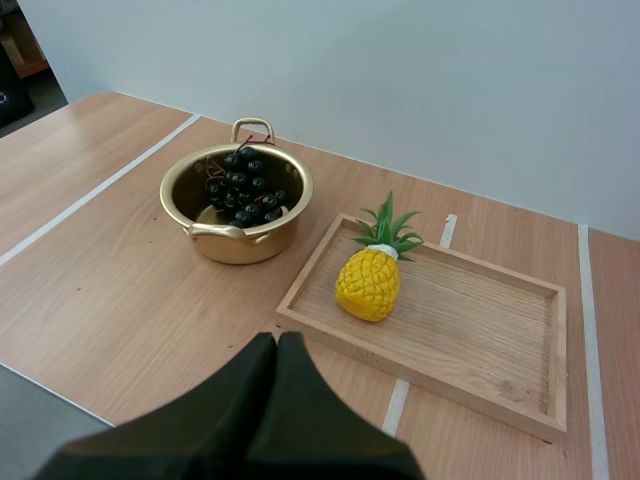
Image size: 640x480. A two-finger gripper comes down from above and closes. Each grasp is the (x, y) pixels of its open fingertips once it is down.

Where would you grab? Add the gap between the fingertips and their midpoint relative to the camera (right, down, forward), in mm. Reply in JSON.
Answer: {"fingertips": [[400, 384], [410, 354]], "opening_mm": 32, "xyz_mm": [73, 113, 348]}

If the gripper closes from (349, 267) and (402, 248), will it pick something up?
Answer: No

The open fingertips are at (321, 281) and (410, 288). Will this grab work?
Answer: Yes

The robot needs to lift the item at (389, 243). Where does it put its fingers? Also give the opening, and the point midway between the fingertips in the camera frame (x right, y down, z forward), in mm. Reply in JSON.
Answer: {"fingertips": [[344, 246], [407, 272]], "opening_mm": 71, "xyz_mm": [52, 16, 400]}

